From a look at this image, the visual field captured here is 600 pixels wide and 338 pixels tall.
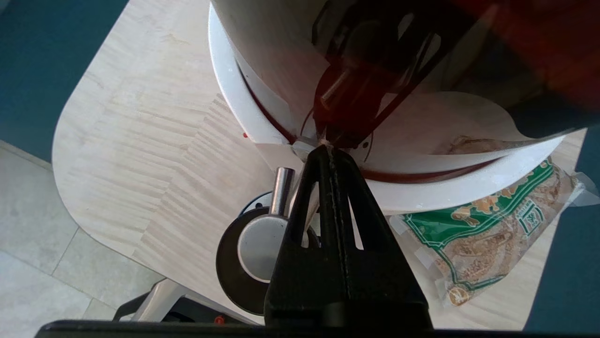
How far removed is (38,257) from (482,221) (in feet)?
4.898

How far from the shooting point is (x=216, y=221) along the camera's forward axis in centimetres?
37.8

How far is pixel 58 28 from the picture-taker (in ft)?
2.591

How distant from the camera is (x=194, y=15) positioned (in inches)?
16.93

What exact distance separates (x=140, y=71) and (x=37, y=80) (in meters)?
0.580

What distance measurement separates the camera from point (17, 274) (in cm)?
114.5

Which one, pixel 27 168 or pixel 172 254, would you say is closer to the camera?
pixel 172 254

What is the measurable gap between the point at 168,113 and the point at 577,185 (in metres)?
0.521

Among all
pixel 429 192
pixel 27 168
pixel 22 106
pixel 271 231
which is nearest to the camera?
pixel 271 231

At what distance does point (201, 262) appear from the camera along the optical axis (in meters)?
0.371

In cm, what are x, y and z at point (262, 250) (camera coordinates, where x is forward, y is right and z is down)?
(11.4, -1.5, 3.0)

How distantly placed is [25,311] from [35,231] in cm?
29.2

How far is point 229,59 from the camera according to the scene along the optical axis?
0.507ft

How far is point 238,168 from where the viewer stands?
0.387 m

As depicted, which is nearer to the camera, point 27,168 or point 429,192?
point 429,192

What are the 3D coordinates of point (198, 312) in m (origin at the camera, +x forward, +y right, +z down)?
(0.857, -0.295, 0.404)

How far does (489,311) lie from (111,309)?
4.056ft

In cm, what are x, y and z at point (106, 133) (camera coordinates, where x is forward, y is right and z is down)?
(40.6, -26.5, -5.1)

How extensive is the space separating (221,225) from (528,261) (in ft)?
1.241

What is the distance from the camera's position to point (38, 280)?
1135mm

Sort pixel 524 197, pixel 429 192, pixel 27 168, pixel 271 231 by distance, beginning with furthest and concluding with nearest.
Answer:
pixel 27 168 > pixel 524 197 > pixel 429 192 > pixel 271 231

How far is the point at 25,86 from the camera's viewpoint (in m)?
0.768

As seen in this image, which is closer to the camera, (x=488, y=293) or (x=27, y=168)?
(x=488, y=293)
